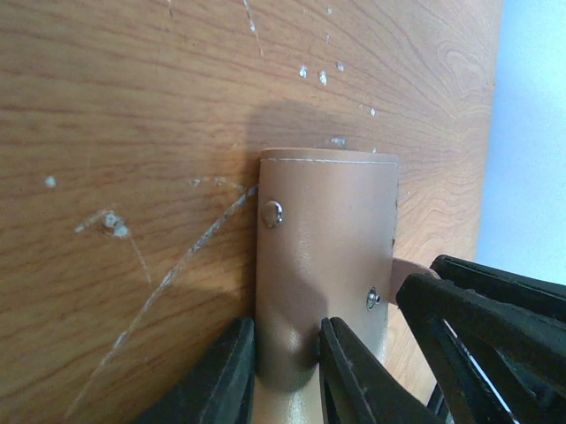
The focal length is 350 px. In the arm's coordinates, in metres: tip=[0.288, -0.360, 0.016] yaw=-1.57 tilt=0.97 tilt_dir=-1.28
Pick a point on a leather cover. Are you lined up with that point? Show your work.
Leather cover: pixel (321, 261)
Spot straight below the gripper: (285, 339)
Error right in the picture ≈ 0.005 m
Error up in the picture ≈ 0.022 m
Picture right, in the arm's axes = (cos(yaw), sin(yaw)) = (cos(-1.57), sin(-1.57)) = (0.001, -1.000)
Picture up, in the arm's axes = (-sin(yaw), cos(yaw)) = (1.000, 0.001)
Move = error right × picture right + error up × picture up = 0.005 × (0.001, -1.000) + 0.022 × (1.000, 0.001) = (0.022, -0.005) m
Goal = tip + move = (0.288, -0.360) + (0.022, -0.005) = (0.310, -0.365) m
Length of the move = √(0.022² + (-0.005)²) = 0.023 m
Lined up (within 0.02 m)? 0.023 ≥ 0.02, so no
